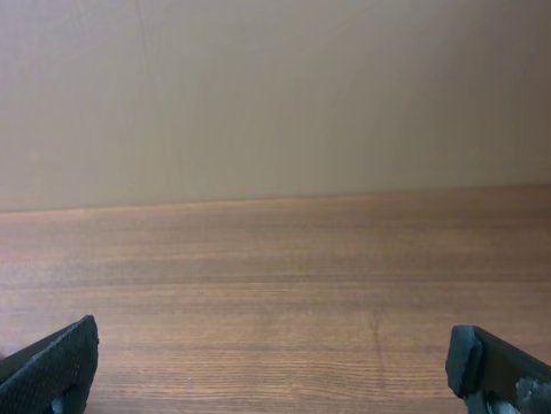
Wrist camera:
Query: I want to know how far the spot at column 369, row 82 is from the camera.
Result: 547 mm
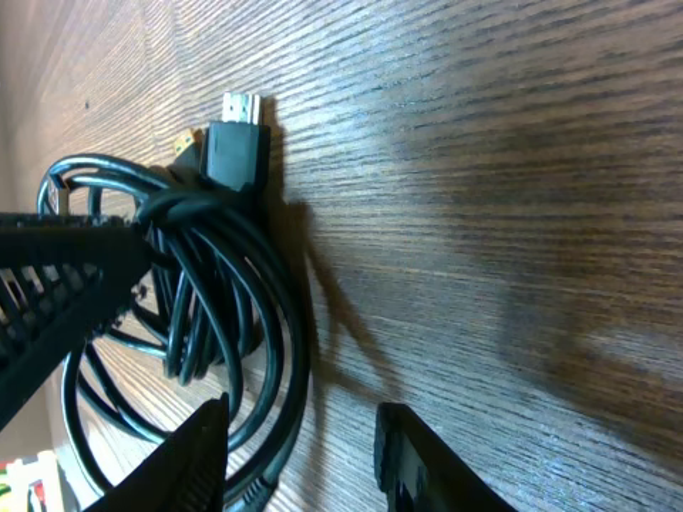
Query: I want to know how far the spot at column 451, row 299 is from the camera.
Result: 114 mm
